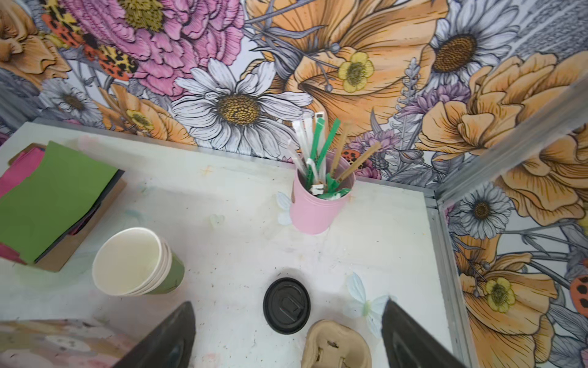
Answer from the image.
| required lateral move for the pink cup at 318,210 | Right |
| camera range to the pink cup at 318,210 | 37.7 cm |
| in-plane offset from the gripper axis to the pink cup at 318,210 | Right 5.9 cm, then down 10.6 cm |
